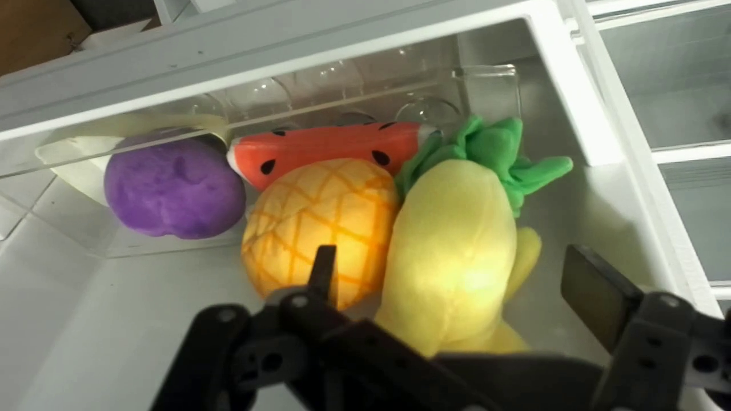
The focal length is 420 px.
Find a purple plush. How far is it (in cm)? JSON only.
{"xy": [175, 188], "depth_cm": 25.4}
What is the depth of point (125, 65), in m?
0.25
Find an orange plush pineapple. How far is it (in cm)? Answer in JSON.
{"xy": [343, 222], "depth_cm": 19.2}
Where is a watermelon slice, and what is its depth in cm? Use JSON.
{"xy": [320, 149], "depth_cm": 25.4}
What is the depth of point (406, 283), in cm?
16.8
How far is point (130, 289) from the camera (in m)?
0.37
